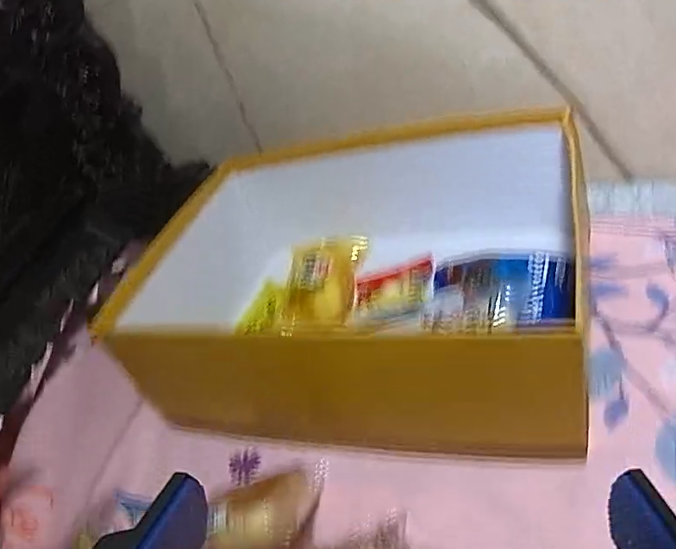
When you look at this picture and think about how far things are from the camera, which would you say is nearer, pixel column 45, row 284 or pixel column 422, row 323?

Pixel column 422, row 323

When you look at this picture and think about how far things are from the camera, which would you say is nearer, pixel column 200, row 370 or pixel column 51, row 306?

Pixel column 200, row 370

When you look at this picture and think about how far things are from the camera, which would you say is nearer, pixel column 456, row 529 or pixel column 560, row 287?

Pixel column 456, row 529

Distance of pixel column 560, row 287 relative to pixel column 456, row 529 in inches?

7.2 inches

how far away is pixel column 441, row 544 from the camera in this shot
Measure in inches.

10.7 inches

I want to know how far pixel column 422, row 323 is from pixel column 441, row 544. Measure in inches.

6.2 inches

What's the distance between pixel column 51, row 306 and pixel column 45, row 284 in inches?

1.1 inches

